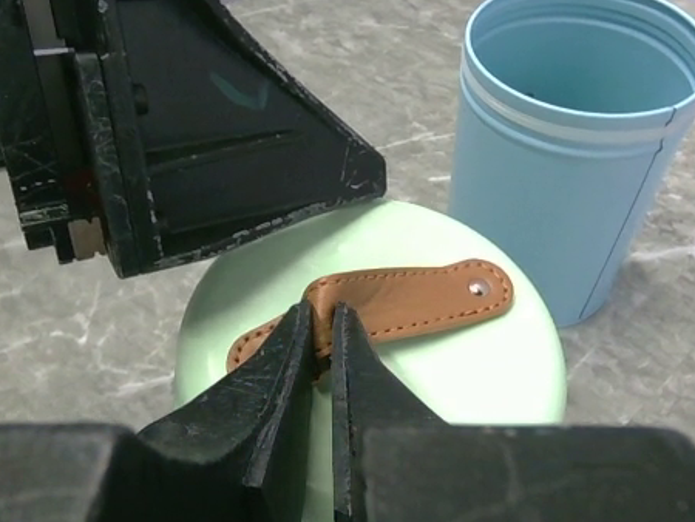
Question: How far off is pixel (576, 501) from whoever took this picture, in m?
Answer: I'd estimate 0.032 meters.

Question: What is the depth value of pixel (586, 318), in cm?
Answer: It's roughly 35.5 centimeters from the lens.

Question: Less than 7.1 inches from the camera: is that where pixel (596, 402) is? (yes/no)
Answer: No

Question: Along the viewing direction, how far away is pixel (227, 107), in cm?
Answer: That's 15.2 centimeters.

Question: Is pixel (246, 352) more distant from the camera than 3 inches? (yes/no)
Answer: Yes

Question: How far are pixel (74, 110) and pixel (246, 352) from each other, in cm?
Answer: Roughly 6.8 centimeters in a straight line.

